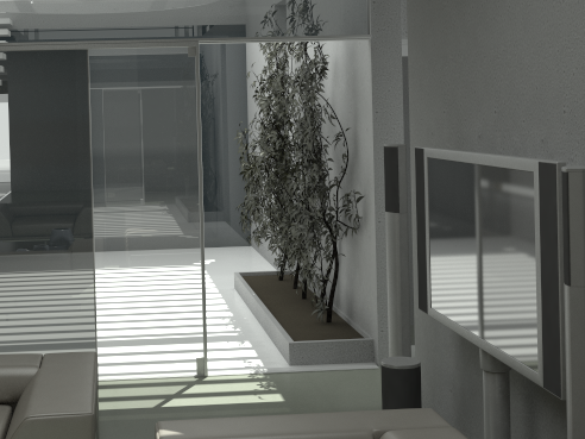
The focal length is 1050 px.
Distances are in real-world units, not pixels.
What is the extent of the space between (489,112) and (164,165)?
2.46 meters

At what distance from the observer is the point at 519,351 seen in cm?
395

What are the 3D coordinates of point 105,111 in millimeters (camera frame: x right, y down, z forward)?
(-1159, -668, 6441)

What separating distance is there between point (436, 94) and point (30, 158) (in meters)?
2.55

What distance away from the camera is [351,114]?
24.1ft

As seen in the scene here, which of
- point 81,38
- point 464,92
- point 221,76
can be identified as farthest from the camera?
point 221,76

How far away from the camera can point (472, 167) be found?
431cm

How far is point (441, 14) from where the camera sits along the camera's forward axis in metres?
5.30

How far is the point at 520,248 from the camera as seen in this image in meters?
3.88

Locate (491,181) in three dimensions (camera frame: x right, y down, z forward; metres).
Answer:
(0.75, -0.15, 4.12)

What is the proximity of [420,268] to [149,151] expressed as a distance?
2.15m

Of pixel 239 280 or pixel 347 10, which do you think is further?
pixel 239 280

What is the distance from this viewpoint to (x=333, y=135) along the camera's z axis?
796 centimetres

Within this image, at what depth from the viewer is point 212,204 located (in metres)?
12.8

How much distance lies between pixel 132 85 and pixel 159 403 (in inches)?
76.0

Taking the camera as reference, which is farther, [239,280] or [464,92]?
[239,280]

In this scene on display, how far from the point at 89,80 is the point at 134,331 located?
5.22 ft

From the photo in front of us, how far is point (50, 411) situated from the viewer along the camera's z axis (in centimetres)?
390

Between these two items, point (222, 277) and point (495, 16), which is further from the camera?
point (222, 277)

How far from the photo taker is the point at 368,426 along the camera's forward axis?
12.2 ft

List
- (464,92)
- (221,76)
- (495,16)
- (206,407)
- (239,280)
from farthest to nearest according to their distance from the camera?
(221,76)
(239,280)
(206,407)
(464,92)
(495,16)

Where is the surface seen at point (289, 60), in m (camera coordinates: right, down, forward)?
(-0.03, -1.47, 9.71)

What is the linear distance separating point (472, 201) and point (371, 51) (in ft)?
8.53
